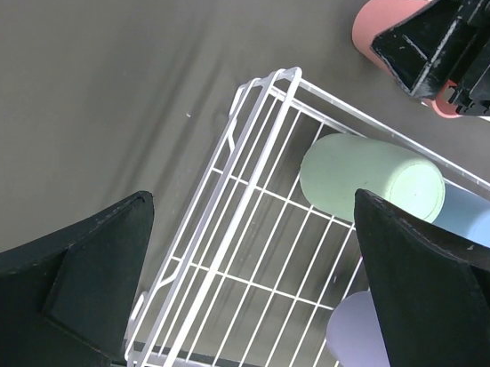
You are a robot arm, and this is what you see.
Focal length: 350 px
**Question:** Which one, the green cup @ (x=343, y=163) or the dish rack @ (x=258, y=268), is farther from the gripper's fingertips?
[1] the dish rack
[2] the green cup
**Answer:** [1] the dish rack

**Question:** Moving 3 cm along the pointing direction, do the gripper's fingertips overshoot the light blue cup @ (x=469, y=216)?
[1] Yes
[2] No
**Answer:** [2] No

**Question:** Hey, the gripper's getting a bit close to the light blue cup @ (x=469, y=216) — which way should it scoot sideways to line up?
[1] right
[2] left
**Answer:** [1] right

